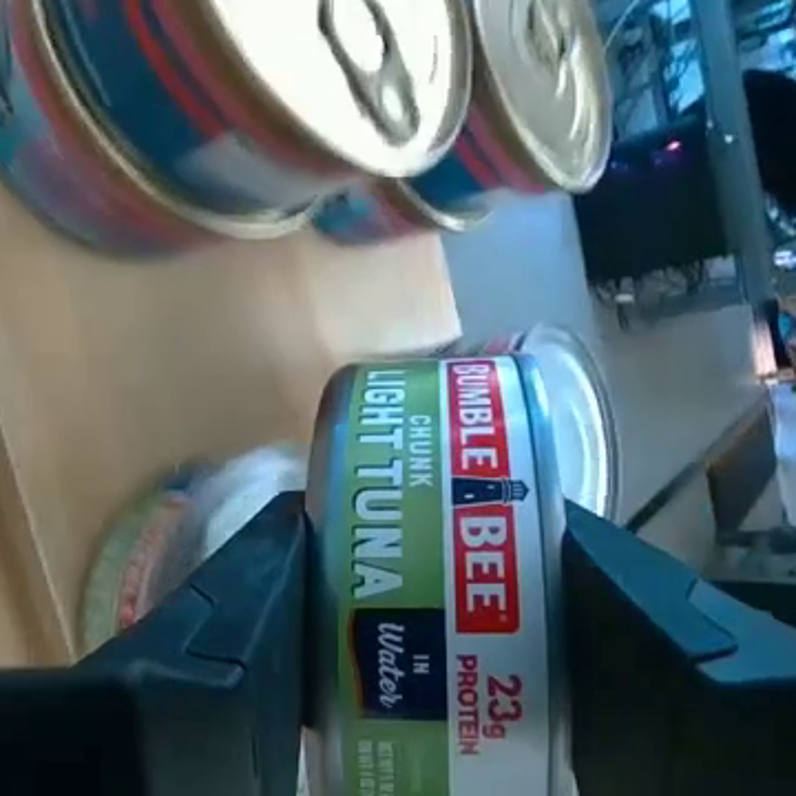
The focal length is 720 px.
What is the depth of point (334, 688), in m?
0.08
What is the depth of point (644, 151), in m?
2.51
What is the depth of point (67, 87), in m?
0.14
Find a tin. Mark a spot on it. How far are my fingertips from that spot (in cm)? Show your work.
Where the fingertips would meet: pixel (428, 522), depth ≈ 10.9 cm
Tin: pixel (277, 98), depth ≈ 12.5 cm
Ahead = object depth − fingertip depth = 12.5 − 10.9 = 1.6 cm
Right of the fingertips ≈ -2.5 cm
Down from the fingertips ≈ -7.1 cm
Distance = √(ahead² + right² + down²) = √(1.6² + (-2.5)² + (-7.1)²) = 7.7 cm
